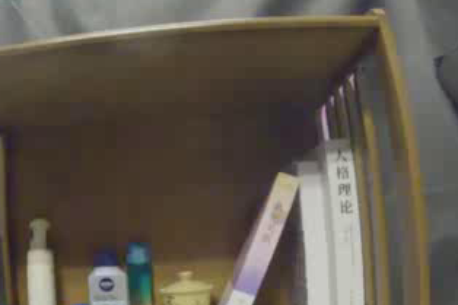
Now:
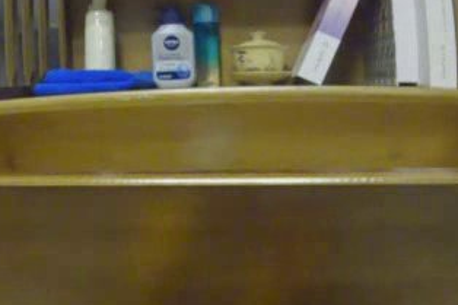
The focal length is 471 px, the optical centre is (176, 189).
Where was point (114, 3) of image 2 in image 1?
[53, 240]
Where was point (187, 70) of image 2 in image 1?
out of view
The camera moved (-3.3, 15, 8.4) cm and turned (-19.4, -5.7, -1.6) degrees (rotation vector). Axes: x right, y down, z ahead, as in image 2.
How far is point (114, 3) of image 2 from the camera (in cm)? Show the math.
In image 1: (53, 240)
Lens distortion: too large to triangulate
Depth ≈ 67.2 cm
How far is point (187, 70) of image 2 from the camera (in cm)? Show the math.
In image 1: out of view, so can't triangulate
Depth ≈ 63.0 cm
